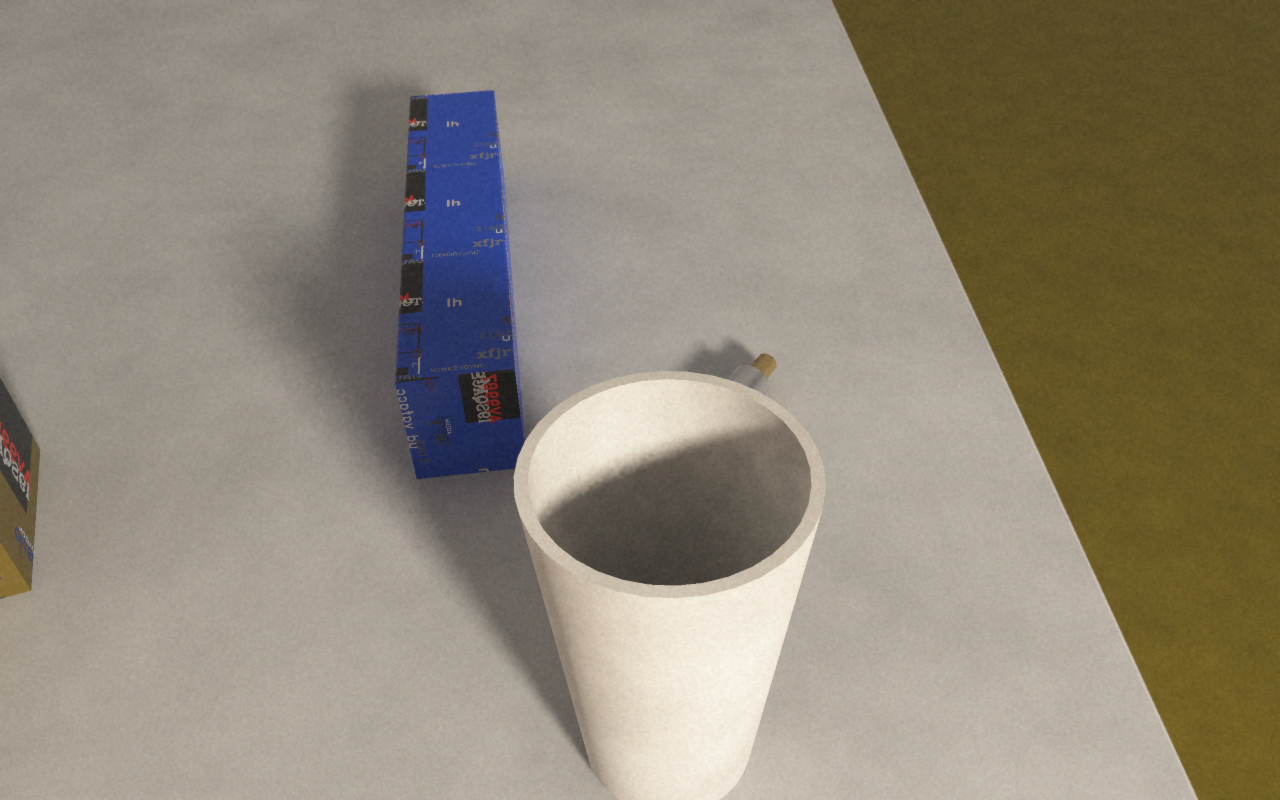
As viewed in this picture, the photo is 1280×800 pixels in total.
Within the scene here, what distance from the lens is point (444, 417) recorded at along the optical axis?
356 mm

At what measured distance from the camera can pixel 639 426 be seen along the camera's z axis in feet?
0.85

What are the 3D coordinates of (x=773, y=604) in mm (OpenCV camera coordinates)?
(27, 42, 220)

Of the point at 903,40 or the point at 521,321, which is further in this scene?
the point at 903,40

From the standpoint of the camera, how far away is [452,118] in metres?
0.47

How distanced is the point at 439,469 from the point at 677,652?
0.570 feet

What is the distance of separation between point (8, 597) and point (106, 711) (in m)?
0.06

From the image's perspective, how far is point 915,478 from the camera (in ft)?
1.22

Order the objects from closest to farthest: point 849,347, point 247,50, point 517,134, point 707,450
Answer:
point 707,450, point 849,347, point 517,134, point 247,50

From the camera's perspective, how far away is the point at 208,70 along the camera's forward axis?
61.8cm

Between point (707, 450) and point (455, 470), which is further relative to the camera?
point (455, 470)

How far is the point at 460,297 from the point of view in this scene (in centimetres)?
37.6

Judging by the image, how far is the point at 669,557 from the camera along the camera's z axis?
0.28 meters

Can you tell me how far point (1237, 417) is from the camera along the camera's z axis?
5.224 feet

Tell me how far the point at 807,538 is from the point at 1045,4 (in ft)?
9.47

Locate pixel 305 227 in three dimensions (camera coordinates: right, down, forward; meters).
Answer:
(-0.155, -0.080, 0.495)

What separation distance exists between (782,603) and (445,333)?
0.587 ft
